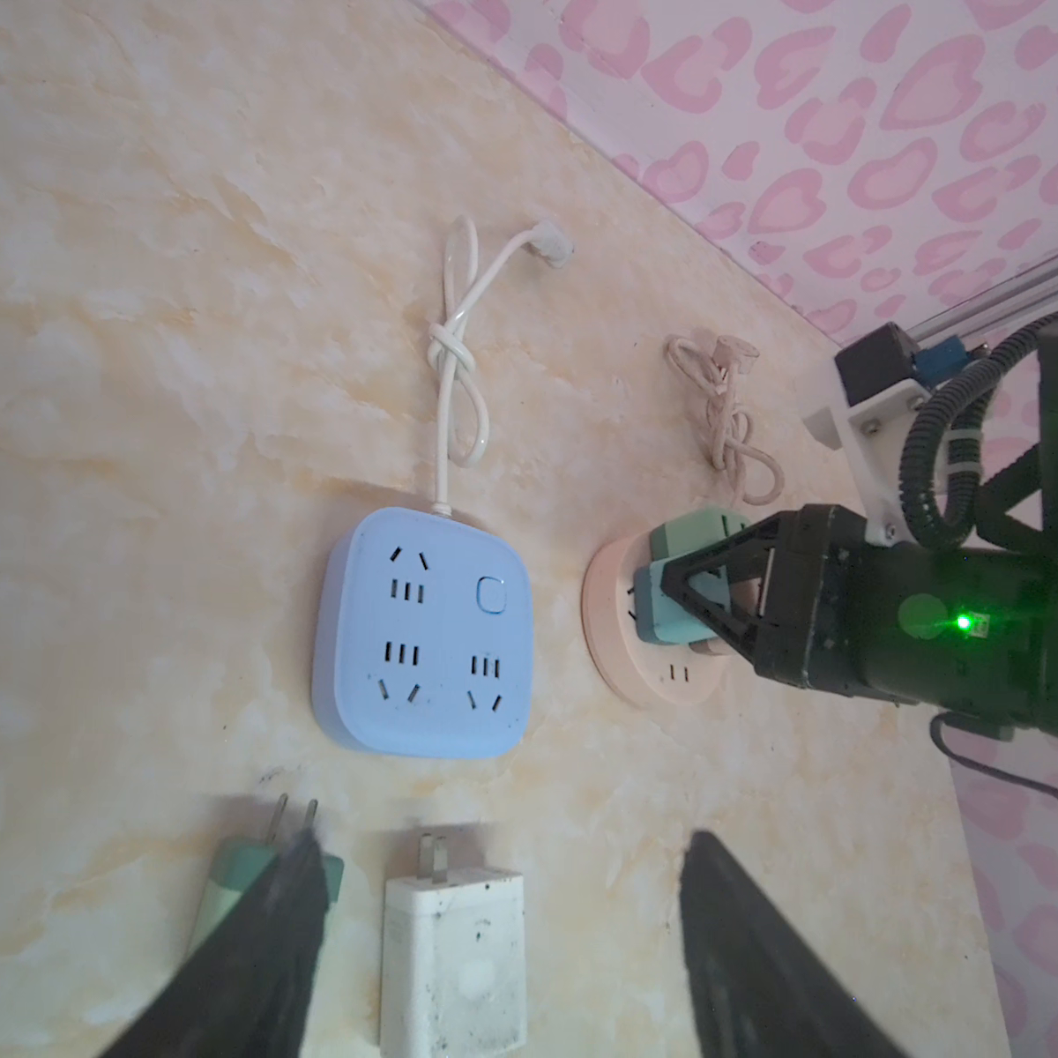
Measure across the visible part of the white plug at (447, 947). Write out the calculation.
True size ≈ 5.7 cm
Edge pixels: (382, 947), (524, 947)
Size in pixels = 524 - 382 = 142 px
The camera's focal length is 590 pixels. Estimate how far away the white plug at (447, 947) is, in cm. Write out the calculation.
Distance = focal length * true size / size in pixels = 590 * 5.7 / 142 = 23.7 cm
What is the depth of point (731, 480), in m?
0.48
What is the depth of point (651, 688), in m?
0.33
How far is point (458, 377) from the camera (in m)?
0.32
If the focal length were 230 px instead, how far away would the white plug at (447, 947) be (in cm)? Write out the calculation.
Distance = focal length * true size / size in pixels = 230 * 5.7 / 142 = 9.2 cm
